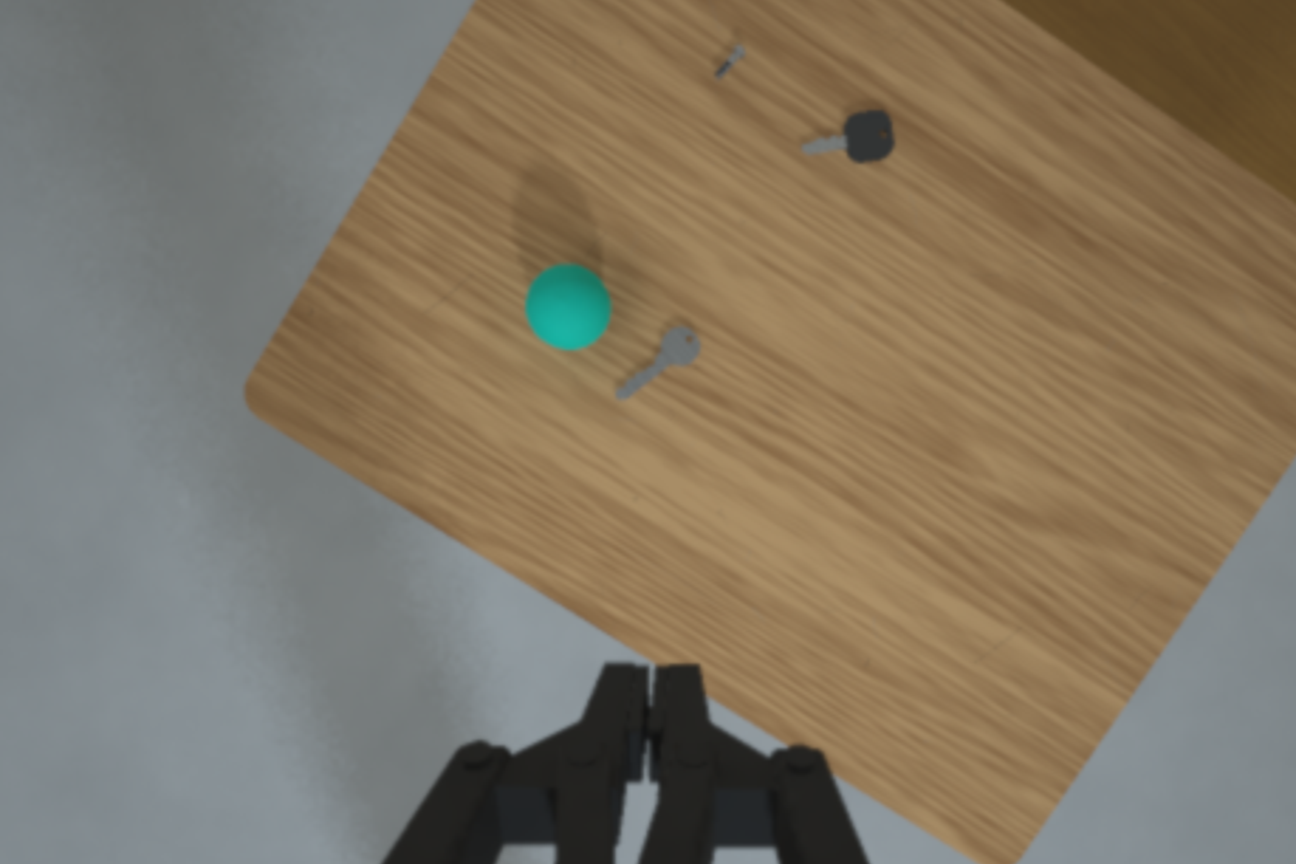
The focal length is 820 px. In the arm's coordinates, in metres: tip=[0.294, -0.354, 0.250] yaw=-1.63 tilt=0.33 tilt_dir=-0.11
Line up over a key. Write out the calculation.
Key: pixel (667, 357)
Going straight down, the gripper lands at: (683, 503)
Error right in the picture ~ -0.008 m
Error up in the picture ~ 0.073 m
Picture right, in the arm's axes = (cos(yaw), sin(yaw)) = (cos(-1.63), sin(-1.63)) = (-0.059, -0.998)
Picture up, in the arm's axes = (-sin(yaw), cos(yaw)) = (0.998, -0.059)
Move = error right * picture right + error up * picture up = -0.008 * (-0.059, -0.998) + 0.073 * (0.998, -0.059) = (0.073, 0.004) m
Goal = tip + move = (0.294, -0.354) + (0.073, 0.004) = (0.367, -0.350) m
Length of the move = sqrt(0.073**2 + 0.004**2) = 0.073 m
Already lined up (within 0.02 m)? 0.073 >= 0.02, so no
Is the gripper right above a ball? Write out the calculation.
Ball: pixel (568, 306)
Going straight down, the gripper lands at: (683, 503)
Error right in the picture ~ -0.051 m
Error up in the picture ~ 0.092 m
Picture right, in the arm's axes = (cos(yaw), sin(yaw)) = (cos(-1.63), sin(-1.63)) = (-0.059, -0.998)
Picture up, in the arm's axes = (-sin(yaw), cos(yaw)) = (0.998, -0.059)
Move = error right * picture right + error up * picture up = -0.051 * (-0.059, -0.998) + 0.092 * (0.998, -0.059) = (0.095, 0.045) m
Goal = tip + move = (0.294, -0.354) + (0.095, 0.045) = (0.389, -0.309) m
Length of the move = sqrt(0.095**2 + 0.045**2) = 0.105 m
Lined up (within 0.02 m)? 0.105 >= 0.02, so no
